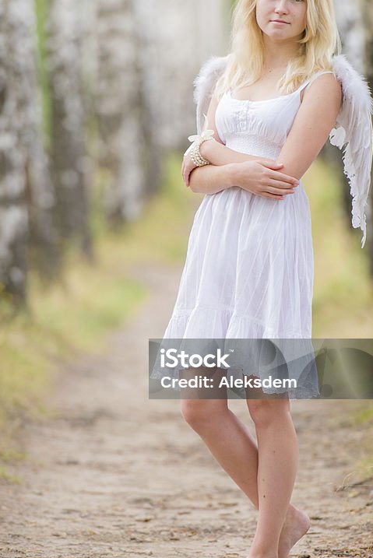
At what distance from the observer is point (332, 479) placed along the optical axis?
11.1 metres

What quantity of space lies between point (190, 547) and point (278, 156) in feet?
6.97

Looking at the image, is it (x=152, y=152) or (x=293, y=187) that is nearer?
(x=293, y=187)

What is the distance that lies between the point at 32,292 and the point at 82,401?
21.1ft

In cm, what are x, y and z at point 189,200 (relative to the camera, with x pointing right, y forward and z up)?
(8, 5100, 197)

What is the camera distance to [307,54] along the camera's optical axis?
7.77m

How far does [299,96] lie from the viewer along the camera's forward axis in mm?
7648

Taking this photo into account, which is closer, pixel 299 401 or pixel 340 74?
pixel 340 74

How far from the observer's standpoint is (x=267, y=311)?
7.37m

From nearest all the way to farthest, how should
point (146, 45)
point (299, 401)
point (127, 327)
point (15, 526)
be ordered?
point (15, 526) < point (299, 401) < point (127, 327) < point (146, 45)

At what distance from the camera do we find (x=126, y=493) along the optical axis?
11.1m

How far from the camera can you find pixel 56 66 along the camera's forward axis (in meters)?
27.2

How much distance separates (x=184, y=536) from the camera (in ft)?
30.8

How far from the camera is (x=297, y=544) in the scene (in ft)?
29.8

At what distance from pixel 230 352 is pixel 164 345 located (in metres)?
0.41

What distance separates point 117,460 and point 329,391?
2963 mm

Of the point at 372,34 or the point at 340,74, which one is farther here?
the point at 372,34

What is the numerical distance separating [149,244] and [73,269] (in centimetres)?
911

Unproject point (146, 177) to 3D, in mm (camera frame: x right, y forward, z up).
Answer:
(-874, 44816, 2227)

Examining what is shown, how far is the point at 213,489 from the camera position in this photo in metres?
11.3

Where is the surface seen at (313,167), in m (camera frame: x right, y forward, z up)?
(3.47, 55.70, 3.05)

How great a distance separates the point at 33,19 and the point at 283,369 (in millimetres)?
15777

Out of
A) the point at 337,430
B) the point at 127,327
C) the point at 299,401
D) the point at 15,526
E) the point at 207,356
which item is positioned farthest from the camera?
the point at 127,327
